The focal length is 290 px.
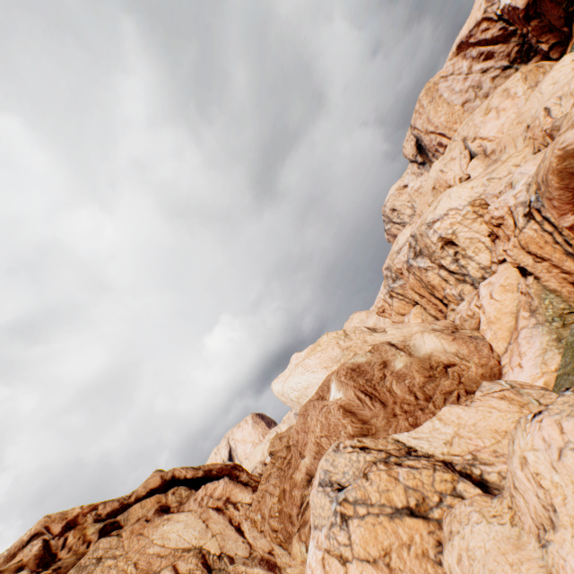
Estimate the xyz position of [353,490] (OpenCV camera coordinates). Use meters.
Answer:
(3.82, 11.61, 16.41)

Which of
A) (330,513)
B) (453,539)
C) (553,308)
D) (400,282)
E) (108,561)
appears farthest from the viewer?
(400,282)

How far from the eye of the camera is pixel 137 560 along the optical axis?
63.9 ft

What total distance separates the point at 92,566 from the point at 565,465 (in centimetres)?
2733

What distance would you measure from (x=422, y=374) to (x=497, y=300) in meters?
11.2

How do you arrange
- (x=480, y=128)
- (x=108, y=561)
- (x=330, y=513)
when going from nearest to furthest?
1. (x=330, y=513)
2. (x=108, y=561)
3. (x=480, y=128)

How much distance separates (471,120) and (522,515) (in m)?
58.9

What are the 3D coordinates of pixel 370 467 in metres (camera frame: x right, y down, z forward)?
(5.11, 11.01, 17.48)

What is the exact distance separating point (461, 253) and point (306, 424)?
103ft

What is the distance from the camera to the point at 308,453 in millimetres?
22109

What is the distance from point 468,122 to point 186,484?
69.5 m

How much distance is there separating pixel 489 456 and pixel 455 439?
2163mm

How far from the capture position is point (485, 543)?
11.3 metres

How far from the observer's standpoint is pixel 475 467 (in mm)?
16891

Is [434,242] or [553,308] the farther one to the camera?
[434,242]

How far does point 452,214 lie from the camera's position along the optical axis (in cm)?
3916

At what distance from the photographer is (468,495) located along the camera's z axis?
601 inches

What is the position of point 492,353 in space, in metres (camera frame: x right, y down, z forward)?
(18.83, 6.11, 26.25)

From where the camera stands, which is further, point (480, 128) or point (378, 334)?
point (480, 128)

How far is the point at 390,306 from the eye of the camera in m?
64.2

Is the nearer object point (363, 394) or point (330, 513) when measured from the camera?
point (330, 513)

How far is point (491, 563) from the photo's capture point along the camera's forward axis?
10609mm

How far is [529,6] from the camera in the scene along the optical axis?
4566 cm
